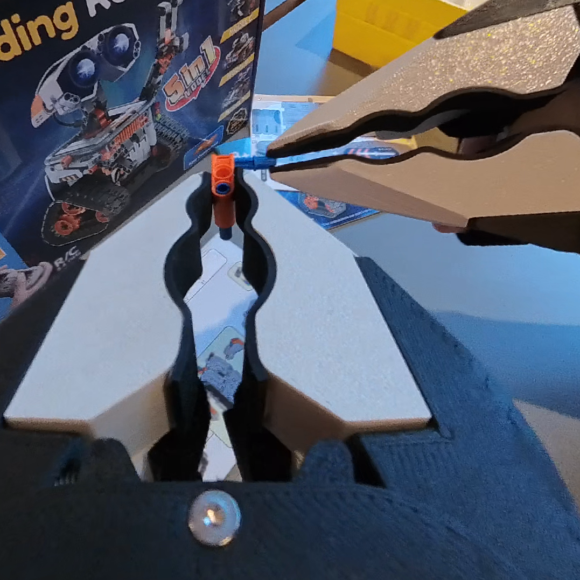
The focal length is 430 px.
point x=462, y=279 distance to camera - 39 centimeters
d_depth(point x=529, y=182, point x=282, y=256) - 4 centimeters
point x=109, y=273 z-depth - 9 centimeters
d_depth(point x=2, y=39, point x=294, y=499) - 11 centimeters
